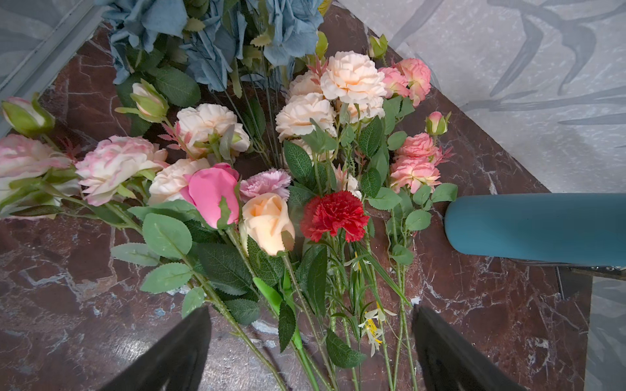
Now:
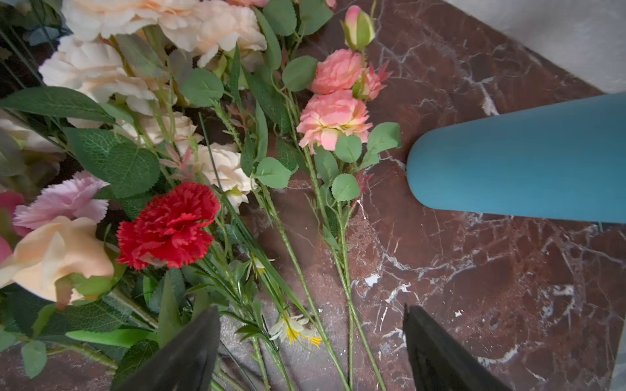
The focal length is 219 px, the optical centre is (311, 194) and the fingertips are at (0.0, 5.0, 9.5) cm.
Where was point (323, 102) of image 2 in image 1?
[415, 161]
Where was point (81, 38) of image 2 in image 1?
[327, 97]
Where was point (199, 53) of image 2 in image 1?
[352, 116]
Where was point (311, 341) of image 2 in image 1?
[376, 342]
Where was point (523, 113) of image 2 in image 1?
[526, 196]
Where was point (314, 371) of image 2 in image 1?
[368, 374]
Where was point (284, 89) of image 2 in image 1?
[388, 148]
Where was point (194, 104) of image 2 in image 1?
[340, 143]
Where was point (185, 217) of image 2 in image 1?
[360, 210]
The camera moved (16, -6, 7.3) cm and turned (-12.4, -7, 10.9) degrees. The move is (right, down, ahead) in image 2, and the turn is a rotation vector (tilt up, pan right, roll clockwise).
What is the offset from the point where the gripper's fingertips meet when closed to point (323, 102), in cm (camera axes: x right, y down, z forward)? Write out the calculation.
Same point in image 1: (415, 161)
Lens distortion: small
With the camera's turn undone = (415, 161) rotated by (12.4, 7, -10.9) degrees = (445, 81)
Disparity in x = 445 - 323 = 122 px
Pixels from centre = 445 - 311 = 134 px
Depth = (focal length · move right - pixels from centre · move ahead) / disparity = (219 · 16 - 134 · 7.3) / 122 = (3504 - 978.2) / 122 = 2525.8 / 122 = 20.7 cm
Right of the camera ≈ 1.1 cm
Down from the camera ≈ -8.2 cm
Offset = (right, down, depth) - fingertips = (1.1, -8.2, 20.7) - (0.0, 5.0, 9.5) = (1.1, -13.2, 11.2) cm
Would closing now pinch that exact spot? no
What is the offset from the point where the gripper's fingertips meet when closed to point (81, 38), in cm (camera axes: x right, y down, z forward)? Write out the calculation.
Same point in image 1: (327, 97)
Lens distortion: small
With the camera's turn undone = (327, 97) rotated by (12.4, 7, -10.9) degrees = (332, 27)
Disparity in x = 332 - 81 = 251 px
Pixels from centre = 332 - 311 = 21 px
Depth = (focal length · move right - pixels from centre · move ahead) / disparity = (219 · 16 - 21 · 7.3) / 251 = (3504 - 153.3) / 251 = 3350.7 / 251 = 13.3 cm
Right of the camera ≈ -14.0 cm
Down from the camera ≈ -8.9 cm
Offset = (right, down, depth) - fingertips = (-14.0, -8.9, 13.3) - (0.0, 5.0, 9.5) = (-14.0, -13.9, 3.8) cm
Would closing now pinch that exact spot? no
